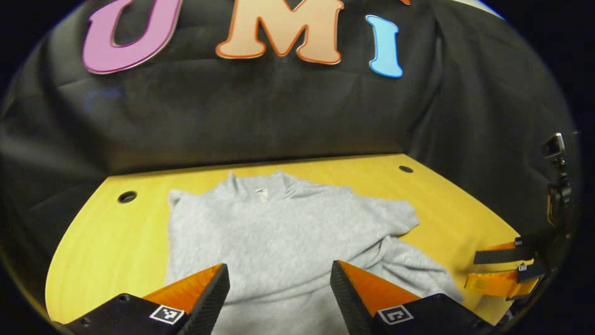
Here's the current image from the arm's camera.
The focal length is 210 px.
Tell me how far into the scene the grey sweatshirt located at (282, 247) sits, measured from the camera. Answer: 10.3 in
Tell me which of the point at (160, 144) and the point at (270, 266) sits nearer to the lens. Answer: The point at (270, 266)
Which one is farther, camera-wise: the point at (135, 254) or the point at (146, 277)? Answer: The point at (135, 254)
The point at (440, 123) is how far from the camera? Answer: 27.1 in
Give me the depth of the point at (176, 272). Answer: 7.5 in
